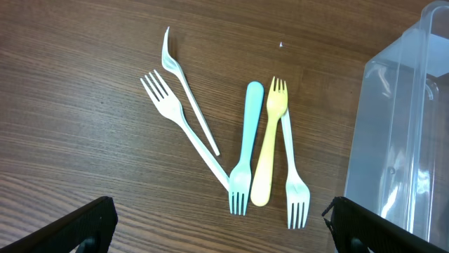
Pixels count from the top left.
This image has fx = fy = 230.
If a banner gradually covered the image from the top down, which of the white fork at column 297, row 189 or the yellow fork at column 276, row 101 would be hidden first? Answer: the yellow fork
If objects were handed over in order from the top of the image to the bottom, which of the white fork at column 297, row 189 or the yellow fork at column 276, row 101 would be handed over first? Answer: the yellow fork
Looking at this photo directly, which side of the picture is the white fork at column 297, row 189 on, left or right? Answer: right
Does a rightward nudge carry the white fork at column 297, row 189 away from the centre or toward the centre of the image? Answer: away from the centre
